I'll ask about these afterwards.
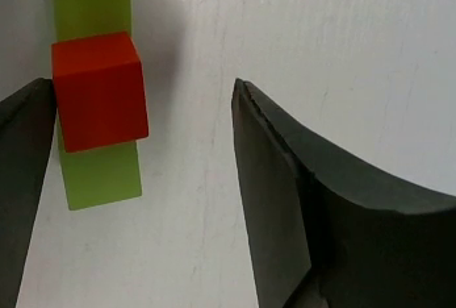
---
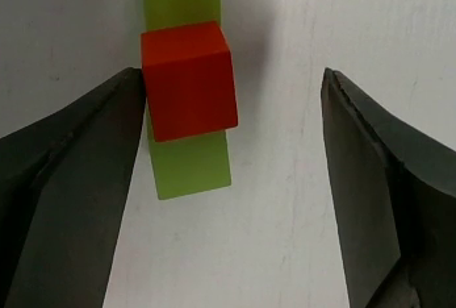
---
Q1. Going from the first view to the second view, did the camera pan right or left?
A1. Left

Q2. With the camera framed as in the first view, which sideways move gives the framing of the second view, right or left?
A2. Left

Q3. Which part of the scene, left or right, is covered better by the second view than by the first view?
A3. Left

